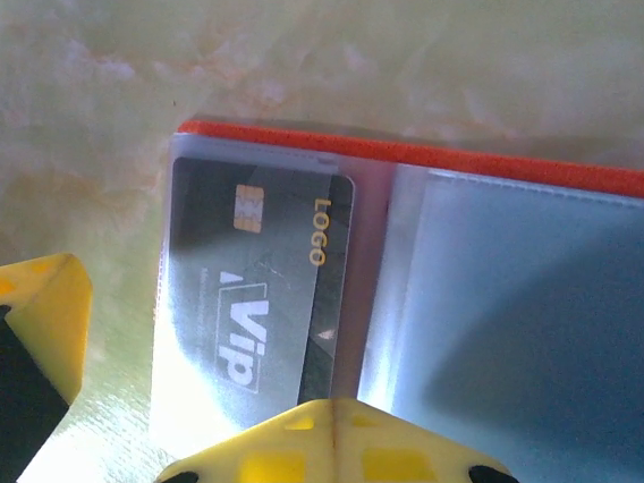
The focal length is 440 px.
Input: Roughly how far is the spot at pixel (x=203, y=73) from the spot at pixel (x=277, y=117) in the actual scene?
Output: About 29 millimeters
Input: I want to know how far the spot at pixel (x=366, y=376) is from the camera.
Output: About 106 millimeters
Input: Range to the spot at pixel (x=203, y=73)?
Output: About 127 millimeters
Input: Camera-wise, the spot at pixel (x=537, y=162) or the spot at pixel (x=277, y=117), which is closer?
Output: The spot at pixel (x=537, y=162)
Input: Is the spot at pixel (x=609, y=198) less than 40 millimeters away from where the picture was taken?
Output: No
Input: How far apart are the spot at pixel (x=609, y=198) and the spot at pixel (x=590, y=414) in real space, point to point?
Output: About 41 millimeters
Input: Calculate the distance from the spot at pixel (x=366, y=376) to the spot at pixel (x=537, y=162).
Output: About 61 millimeters
